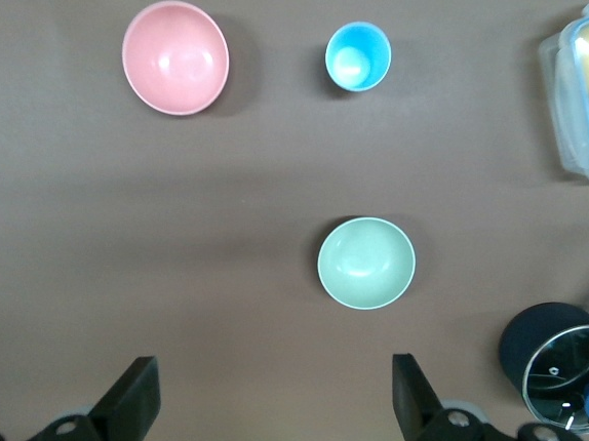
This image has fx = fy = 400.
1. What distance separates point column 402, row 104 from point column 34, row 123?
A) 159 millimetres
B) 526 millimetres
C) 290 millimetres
B
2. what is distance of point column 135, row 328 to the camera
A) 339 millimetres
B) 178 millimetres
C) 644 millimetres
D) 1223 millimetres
C
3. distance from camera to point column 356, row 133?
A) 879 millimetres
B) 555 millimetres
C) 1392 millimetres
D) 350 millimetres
B
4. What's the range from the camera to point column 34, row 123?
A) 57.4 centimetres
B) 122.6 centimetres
A
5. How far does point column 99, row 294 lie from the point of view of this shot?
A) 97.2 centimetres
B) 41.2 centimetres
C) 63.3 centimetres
C
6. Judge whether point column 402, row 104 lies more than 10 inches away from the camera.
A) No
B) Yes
B
